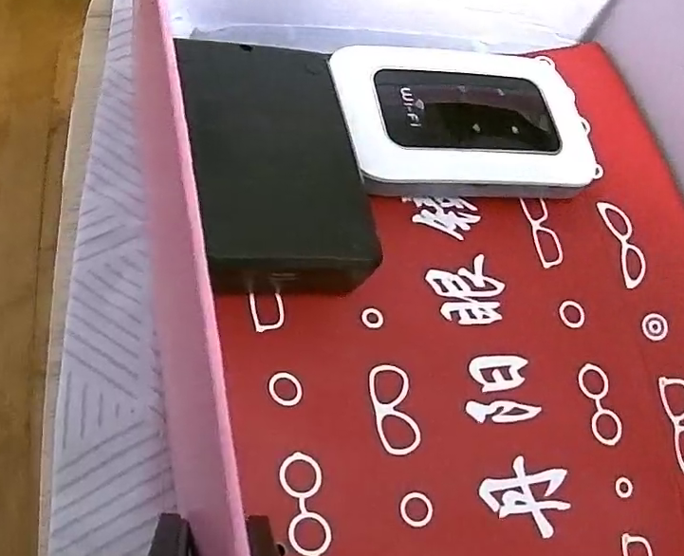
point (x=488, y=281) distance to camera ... 23.1 cm
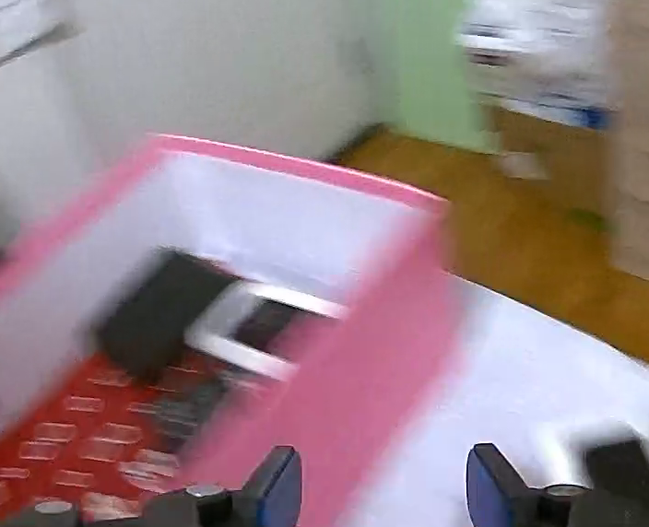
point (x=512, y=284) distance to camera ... 137.4 cm
